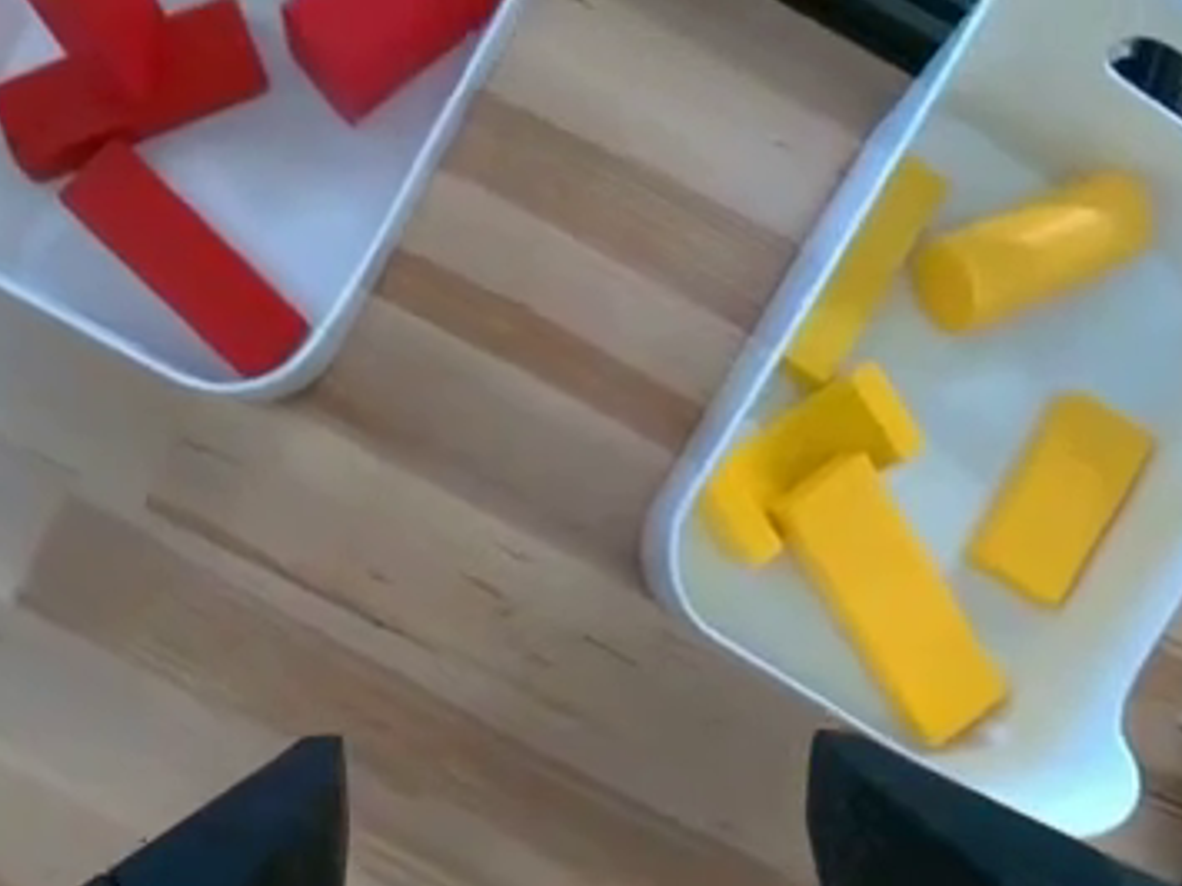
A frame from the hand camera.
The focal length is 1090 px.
| approx. length of the yellow block at pixel (1083,457) | 2.5 inches |
| grip width for the red block at pixel (121,201) | 0.9 inches |
| the yellow cylinder at pixel (1047,244) grasp width | 1.1 inches |
